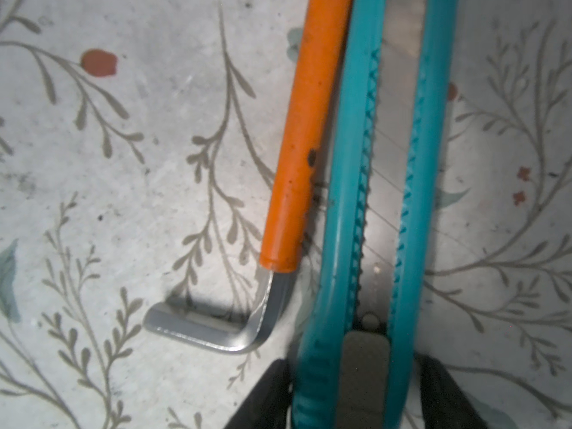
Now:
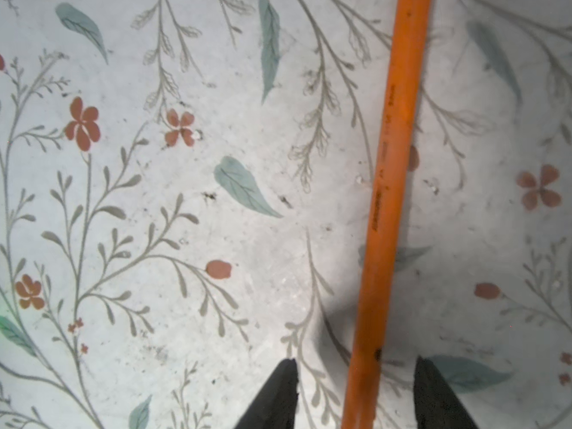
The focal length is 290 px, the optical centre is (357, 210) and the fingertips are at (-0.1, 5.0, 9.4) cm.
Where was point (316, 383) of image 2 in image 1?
[232, 214]
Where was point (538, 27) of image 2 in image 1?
out of view
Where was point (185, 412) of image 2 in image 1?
[65, 259]
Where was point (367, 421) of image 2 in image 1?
[289, 242]
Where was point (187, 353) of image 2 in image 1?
[62, 182]
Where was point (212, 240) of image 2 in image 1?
[88, 21]
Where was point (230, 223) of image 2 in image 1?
out of view
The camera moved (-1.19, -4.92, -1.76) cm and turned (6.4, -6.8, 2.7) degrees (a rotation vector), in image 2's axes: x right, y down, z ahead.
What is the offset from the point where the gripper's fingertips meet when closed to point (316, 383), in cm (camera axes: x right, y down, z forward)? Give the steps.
In image 1: (232, 214)
Lens distortion: small
With the camera's turn undone = (232, 214) rotated by (-6.4, 6.8, -2.7) degrees = (271, 251)
Parallax in y = 251 - 383 = -132 px
Pixels from centre = 251 - 210 = 41 px
Depth = (focal length × move down - pixels from centre × move ahead) / parallax = (290 × (-4.92) - 41 × (-1.76)) / (-132) = (-1426.8 - (-72.16)) / (-132) = -1354.64 / (-132) = 10.3 cm
Right of the camera ≈ -1.5 cm
Down from the camera ≈ 5.8 cm
Offset = (right, down, depth) - fingertips = (-1.5, 5.8, 10.3) - (-0.1, 5.0, 9.4) = (-1.4, 0.8, 0.9) cm
Between the fingers? maybe
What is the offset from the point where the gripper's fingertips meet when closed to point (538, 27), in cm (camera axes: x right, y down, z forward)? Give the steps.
In image 1: out of view, so can't triangulate
Estimated depth ≈ 9.1 cm
Right of the camera ≈ 5.7 cm
Down from the camera ≈ -5.4 cm
Offset = (right, down, depth) - fingertips = (5.7, -5.4, 9.1) - (-0.1, 5.0, 9.4) = (5.8, -10.4, -0.3) cm
Between the fingers? no
